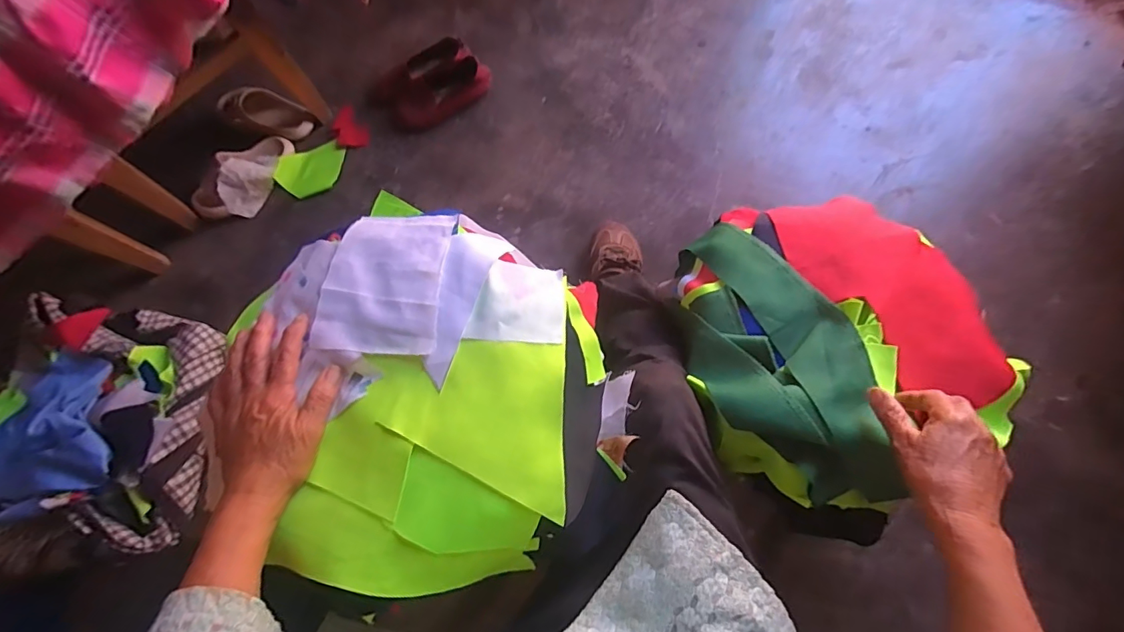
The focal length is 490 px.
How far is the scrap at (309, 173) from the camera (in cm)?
105.3
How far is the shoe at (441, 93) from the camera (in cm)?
104.8
